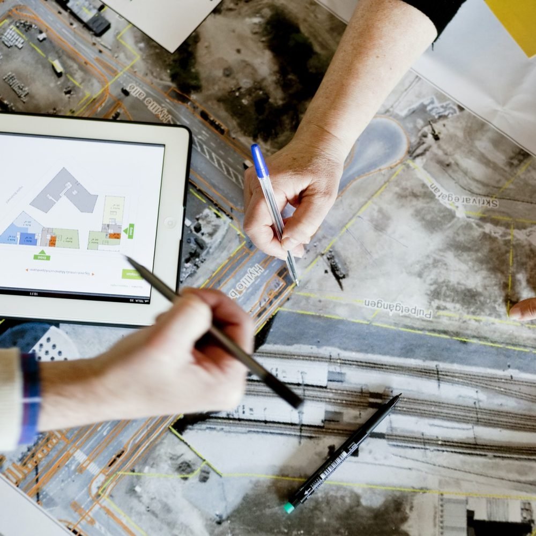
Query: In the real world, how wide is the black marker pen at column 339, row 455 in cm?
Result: 1.1 cm
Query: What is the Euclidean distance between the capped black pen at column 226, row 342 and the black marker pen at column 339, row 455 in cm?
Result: 23.4 cm
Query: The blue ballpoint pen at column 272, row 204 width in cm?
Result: 0.7 cm
